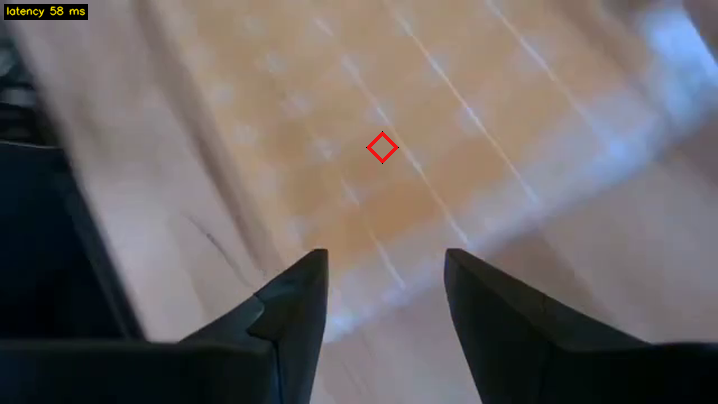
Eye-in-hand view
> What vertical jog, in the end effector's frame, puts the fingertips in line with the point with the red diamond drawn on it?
1.6 centimeters up
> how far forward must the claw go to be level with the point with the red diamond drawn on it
9.3 centimeters
